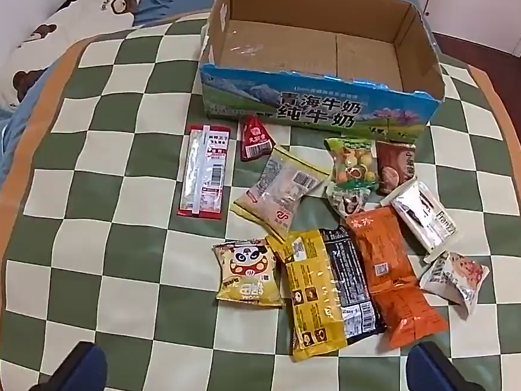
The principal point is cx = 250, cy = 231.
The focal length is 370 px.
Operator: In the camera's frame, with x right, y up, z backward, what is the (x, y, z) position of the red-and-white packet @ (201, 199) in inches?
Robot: (-2.8, 1.8, -18.8)
